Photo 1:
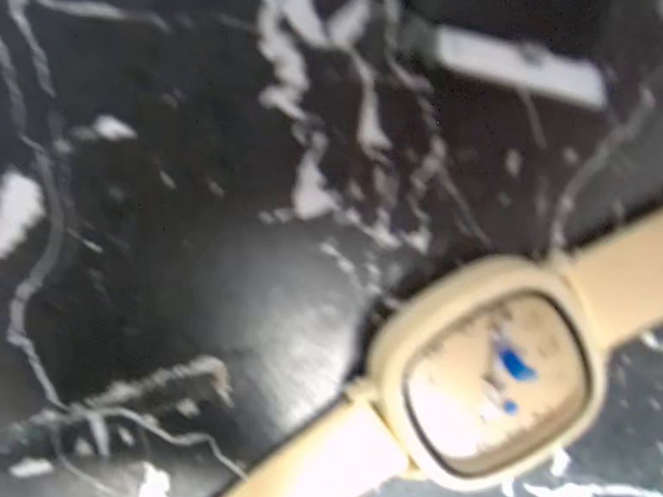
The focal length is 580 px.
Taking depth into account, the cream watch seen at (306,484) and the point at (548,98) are 6.8 centimetres apart.
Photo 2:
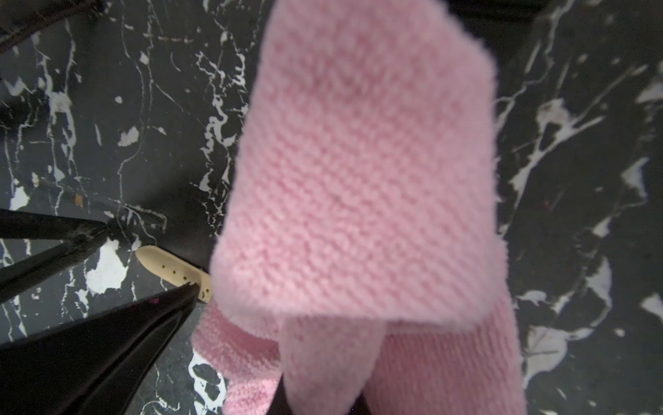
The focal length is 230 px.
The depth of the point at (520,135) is 8.1 centimetres.
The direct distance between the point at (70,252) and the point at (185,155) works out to 6.8 centimetres.
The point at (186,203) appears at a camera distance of 11.7 centimetres.
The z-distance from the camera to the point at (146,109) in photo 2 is 11.5 centimetres.
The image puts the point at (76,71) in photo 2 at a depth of 12.2 centimetres.
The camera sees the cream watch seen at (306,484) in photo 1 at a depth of 10.4 centimetres.
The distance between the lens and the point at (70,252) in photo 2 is 11.0 centimetres.
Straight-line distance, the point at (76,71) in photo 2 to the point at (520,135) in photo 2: 20.7 centimetres.
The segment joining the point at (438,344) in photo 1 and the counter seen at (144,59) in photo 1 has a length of 6.2 centimetres.
